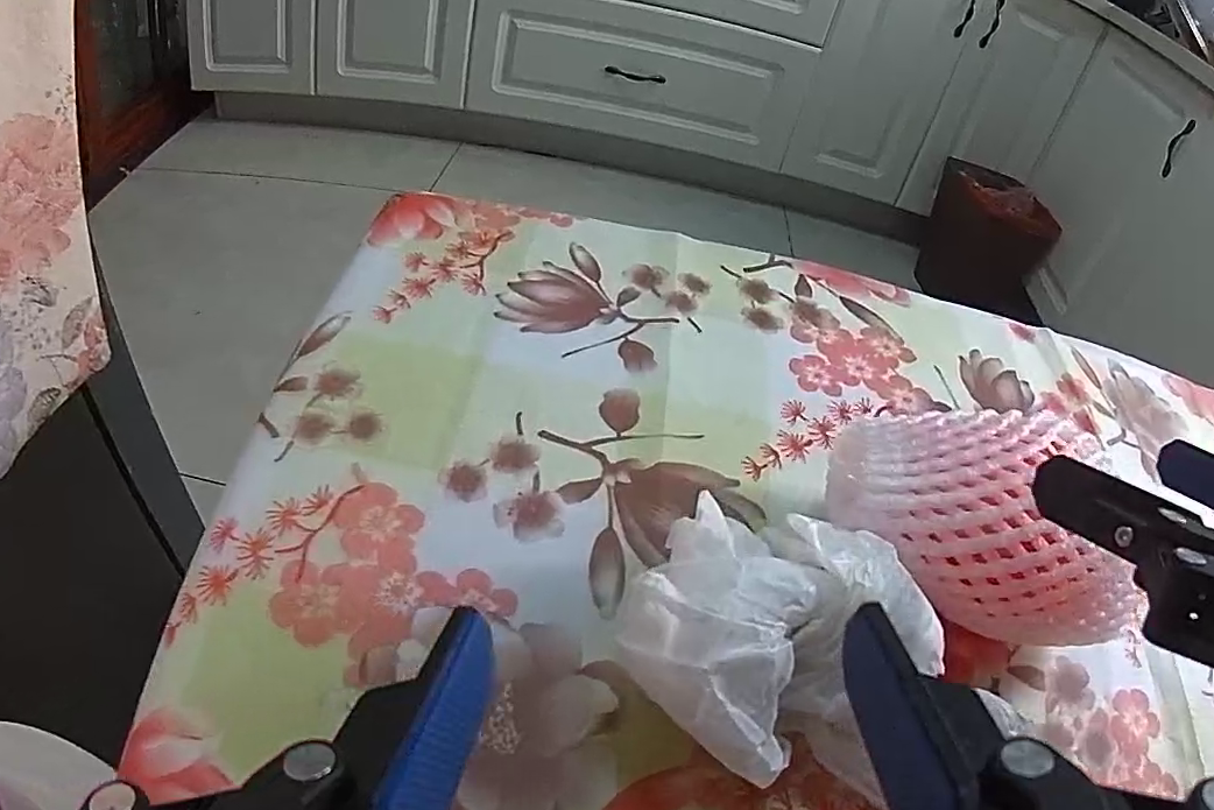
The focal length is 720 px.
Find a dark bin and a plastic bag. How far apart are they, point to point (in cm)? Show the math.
Dark bin: at (993, 231), depth: about 136.1 cm
Plastic bag: at (733, 631), depth: about 15.5 cm
Offset across the image: about 82.9 cm
Depth offset = 136.1 - 15.5 = 120.6 cm
Distance = sqrt(offset across the image^2 + depth offset^2) = sqrt(82.9^2 + 120.6^2) = 146.3 cm
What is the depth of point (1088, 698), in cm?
22.9
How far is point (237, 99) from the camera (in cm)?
142.3
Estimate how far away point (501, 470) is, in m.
0.24
